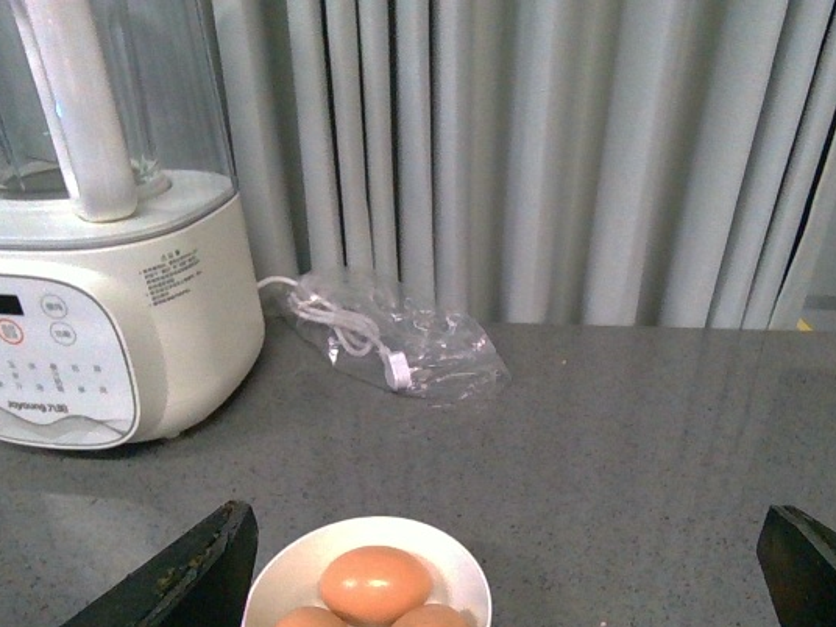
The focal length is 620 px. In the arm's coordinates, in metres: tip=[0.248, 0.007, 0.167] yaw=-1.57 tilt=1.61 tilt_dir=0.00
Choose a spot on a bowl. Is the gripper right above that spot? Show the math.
Bowl: pixel (283, 584)
Spot straight below the gripper: below the picture
Offset right in the picture ≈ -0.097 m
Offset up in the picture ≈ 0.155 m
Picture right, in the arm's axes = (cos(yaw), sin(yaw)) = (cos(-1.57), sin(-1.57)) = (0.001, -1.000)
Picture up, in the arm's axes = (-sin(yaw), cos(yaw)) = (1.000, 0.001)
Move = offset right · picture right + offset up · picture up = -0.097 · (0.001, -1.000) + 0.155 · (1.000, 0.001) = (0.155, 0.097) m
Target = tip + move = (0.248, 0.007) + (0.155, 0.097) = (0.403, 0.104) m
Length of the move = √(0.155² + 0.097²) = 0.183 m
Lined up (within 0.02 m)? 0.183 ≥ 0.02, so no
